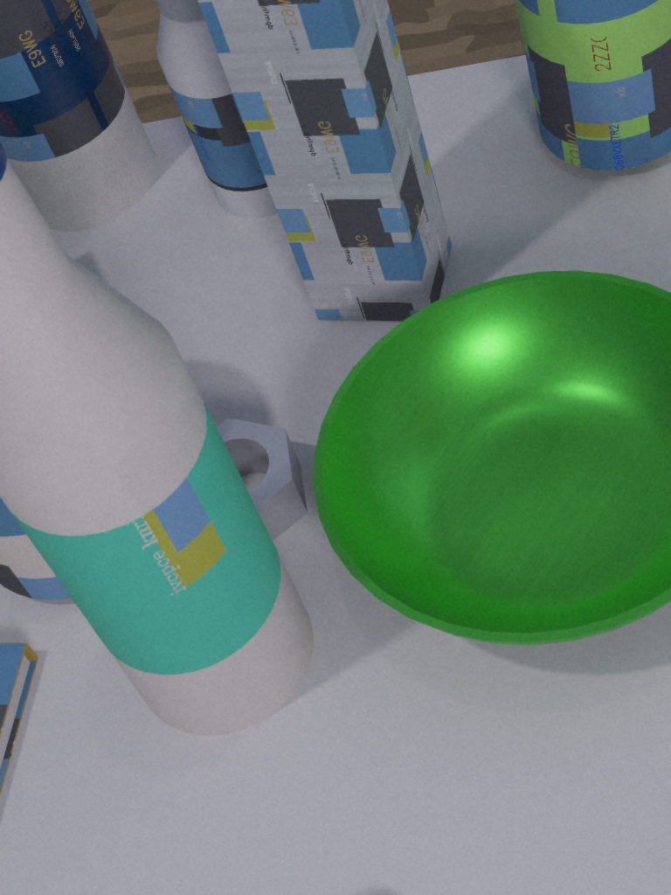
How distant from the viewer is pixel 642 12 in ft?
1.785

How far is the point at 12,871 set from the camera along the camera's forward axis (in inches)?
19.28

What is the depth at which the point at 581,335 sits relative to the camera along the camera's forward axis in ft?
1.760

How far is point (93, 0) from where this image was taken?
2.017 m

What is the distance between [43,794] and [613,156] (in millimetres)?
306

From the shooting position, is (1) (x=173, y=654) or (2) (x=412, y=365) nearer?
(1) (x=173, y=654)

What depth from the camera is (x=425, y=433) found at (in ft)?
1.766

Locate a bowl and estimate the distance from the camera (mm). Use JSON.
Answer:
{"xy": [509, 460], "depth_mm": 532}

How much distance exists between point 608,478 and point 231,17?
0.619ft

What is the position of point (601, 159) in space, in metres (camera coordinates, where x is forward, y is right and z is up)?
(0.595, 0.099, 0.108)

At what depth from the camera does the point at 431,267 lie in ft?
1.889

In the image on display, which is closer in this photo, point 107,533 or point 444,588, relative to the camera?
point 107,533

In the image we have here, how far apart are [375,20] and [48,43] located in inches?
5.91

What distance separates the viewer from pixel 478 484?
20.84 inches

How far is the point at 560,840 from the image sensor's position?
1.488ft

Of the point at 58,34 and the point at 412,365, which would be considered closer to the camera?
the point at 412,365

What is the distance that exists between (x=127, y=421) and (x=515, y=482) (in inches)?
6.89

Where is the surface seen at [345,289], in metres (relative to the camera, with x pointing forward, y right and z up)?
(0.578, 0.004, 0.057)
